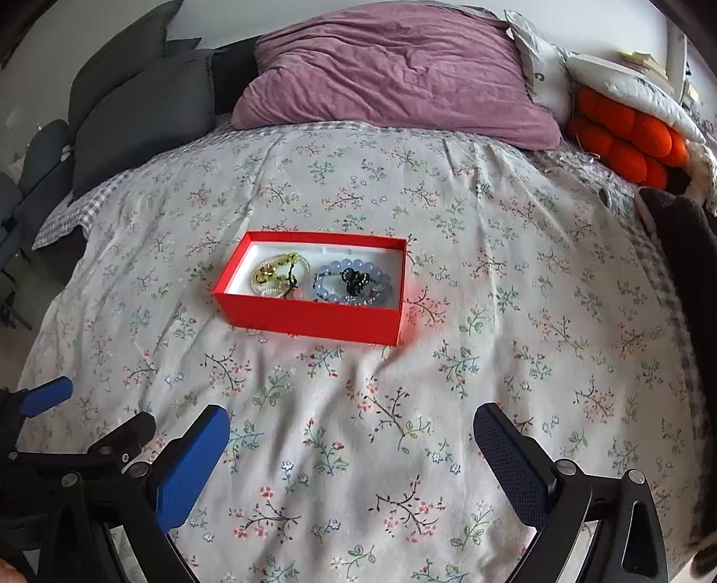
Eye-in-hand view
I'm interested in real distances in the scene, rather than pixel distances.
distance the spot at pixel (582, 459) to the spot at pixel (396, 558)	18.4 cm
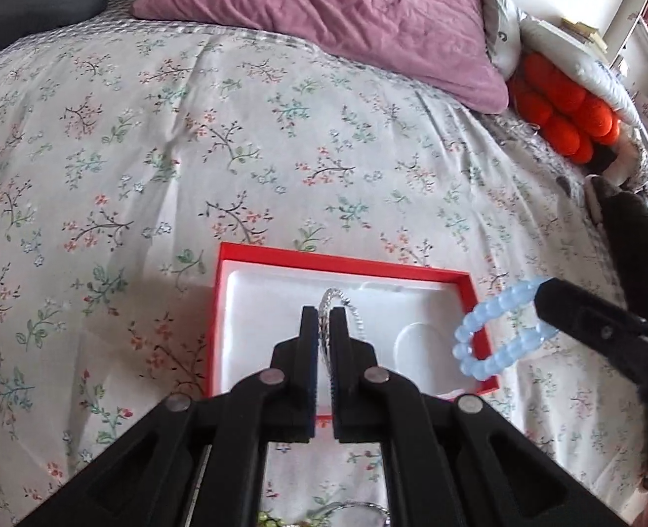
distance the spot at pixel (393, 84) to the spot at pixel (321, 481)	49.0 cm
